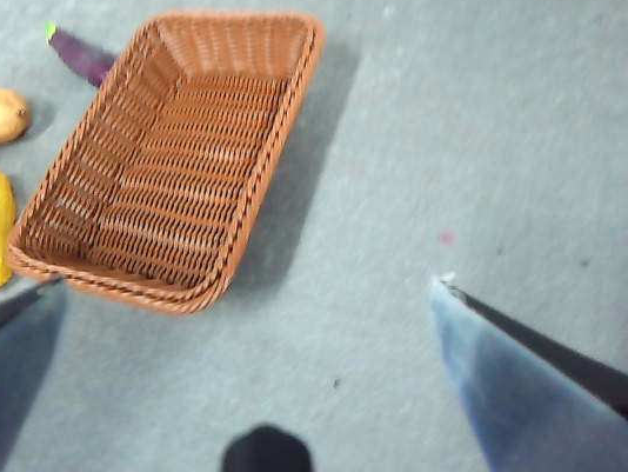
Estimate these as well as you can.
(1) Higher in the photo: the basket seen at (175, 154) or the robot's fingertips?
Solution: the basket seen at (175, 154)
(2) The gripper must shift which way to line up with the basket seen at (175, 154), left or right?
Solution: left
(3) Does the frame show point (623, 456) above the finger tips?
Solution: no
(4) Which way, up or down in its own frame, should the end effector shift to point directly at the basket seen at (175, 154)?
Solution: down
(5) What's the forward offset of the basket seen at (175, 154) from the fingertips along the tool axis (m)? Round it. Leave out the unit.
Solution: 0.35
